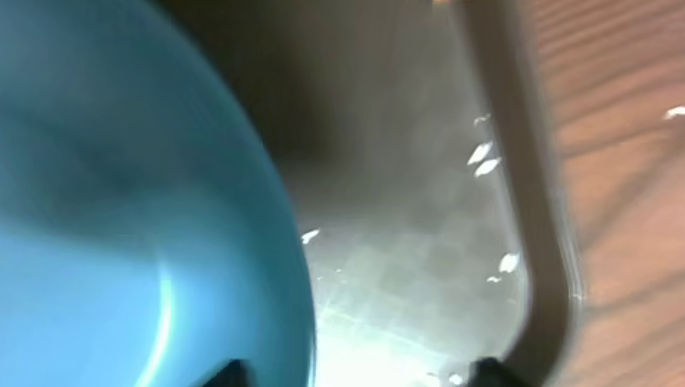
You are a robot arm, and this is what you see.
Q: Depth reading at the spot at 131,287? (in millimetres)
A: approx. 140 mm
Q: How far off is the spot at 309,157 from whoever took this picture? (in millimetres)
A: approx. 153 mm
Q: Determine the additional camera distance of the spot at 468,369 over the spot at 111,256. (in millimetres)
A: approx. 35 mm
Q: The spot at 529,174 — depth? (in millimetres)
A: approx. 166 mm
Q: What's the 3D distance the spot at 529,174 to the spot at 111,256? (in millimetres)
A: approx. 140 mm
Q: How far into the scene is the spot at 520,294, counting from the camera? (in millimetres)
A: approx. 172 mm
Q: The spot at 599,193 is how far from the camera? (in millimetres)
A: approx. 173 mm
